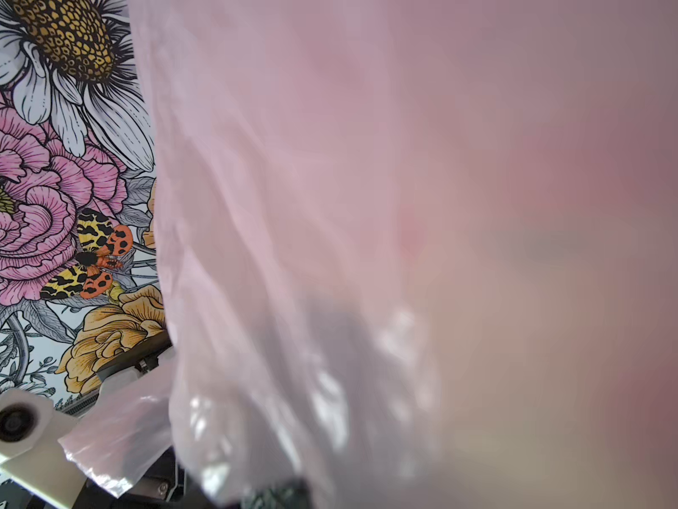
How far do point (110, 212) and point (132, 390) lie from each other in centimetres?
38.1

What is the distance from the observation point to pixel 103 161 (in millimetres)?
395

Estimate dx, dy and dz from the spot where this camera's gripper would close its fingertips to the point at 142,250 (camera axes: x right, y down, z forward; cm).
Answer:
(-34.7, -6.0, 39.9)

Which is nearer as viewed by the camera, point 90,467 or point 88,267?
point 90,467

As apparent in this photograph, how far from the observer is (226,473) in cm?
7.2

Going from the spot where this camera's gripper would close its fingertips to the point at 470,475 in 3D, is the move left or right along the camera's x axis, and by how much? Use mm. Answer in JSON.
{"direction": "right", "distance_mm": 48}

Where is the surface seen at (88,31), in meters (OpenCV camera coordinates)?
(-0.296, -0.245, 0.332)

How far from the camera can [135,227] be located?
46.7 centimetres

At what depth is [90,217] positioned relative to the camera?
415 millimetres

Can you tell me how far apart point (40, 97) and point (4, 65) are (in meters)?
0.035

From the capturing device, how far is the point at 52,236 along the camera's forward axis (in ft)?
1.282

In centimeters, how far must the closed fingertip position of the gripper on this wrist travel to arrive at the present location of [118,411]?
14.2

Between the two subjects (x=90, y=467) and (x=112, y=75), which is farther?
(x=112, y=75)

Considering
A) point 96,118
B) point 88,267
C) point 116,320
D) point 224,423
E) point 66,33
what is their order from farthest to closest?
1. point 116,320
2. point 88,267
3. point 96,118
4. point 66,33
5. point 224,423

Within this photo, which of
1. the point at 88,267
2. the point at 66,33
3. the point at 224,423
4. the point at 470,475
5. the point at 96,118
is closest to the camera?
the point at 470,475

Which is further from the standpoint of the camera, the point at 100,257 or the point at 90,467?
the point at 100,257

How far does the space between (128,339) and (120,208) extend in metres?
0.265

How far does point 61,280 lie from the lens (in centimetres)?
42.2

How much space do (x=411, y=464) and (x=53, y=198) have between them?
0.515 m

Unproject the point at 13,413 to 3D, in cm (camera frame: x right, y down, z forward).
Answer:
(-20.3, 9.2, 16.4)

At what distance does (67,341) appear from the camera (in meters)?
0.466

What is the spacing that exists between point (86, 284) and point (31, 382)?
7.47 inches

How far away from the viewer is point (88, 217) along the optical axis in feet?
1.354

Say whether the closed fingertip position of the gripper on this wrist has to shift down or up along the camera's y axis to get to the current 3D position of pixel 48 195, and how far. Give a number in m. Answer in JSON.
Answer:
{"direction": "up", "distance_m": 0.128}

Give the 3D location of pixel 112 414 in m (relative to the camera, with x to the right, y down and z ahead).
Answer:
(-0.131, 0.086, 0.154)

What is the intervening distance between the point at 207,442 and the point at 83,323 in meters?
0.518

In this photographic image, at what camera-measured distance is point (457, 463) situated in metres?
0.097
